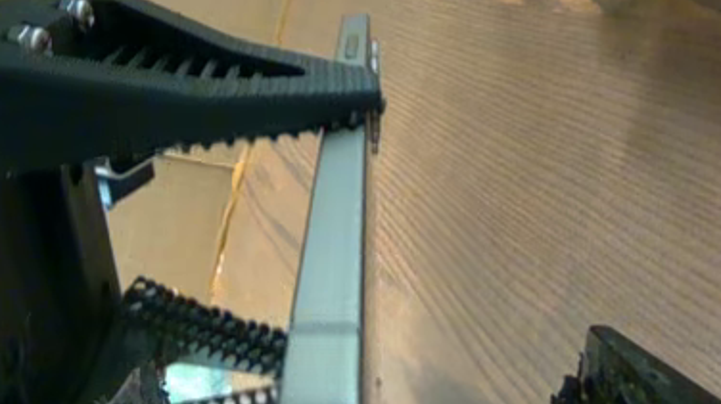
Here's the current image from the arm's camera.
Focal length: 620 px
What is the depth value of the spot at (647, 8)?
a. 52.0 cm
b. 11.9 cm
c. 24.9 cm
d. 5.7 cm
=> c
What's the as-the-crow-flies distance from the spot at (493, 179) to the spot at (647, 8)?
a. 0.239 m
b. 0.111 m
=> b
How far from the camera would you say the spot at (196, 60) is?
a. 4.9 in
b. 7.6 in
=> a
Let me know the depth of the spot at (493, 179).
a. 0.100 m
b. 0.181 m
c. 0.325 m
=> c
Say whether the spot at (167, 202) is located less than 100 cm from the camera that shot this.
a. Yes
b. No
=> a
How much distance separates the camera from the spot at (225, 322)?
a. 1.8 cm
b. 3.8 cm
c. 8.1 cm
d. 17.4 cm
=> d
